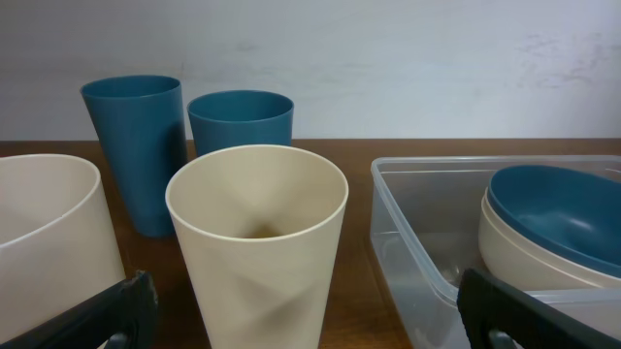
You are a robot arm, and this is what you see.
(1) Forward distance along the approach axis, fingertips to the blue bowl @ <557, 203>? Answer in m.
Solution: 0.239
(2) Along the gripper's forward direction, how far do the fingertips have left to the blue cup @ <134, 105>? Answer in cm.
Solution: 20.7
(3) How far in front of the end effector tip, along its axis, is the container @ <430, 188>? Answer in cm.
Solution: 24.5
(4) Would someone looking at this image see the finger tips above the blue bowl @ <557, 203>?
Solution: no
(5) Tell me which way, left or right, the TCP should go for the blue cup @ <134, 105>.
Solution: left
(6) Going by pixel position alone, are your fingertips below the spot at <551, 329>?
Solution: no
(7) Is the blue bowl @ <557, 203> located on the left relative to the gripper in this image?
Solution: no
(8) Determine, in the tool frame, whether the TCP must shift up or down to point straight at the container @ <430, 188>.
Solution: down
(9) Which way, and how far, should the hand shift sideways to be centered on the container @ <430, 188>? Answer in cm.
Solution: 13.5 right
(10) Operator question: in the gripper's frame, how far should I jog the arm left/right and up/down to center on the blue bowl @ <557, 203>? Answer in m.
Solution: 0.284 right and 0.115 down
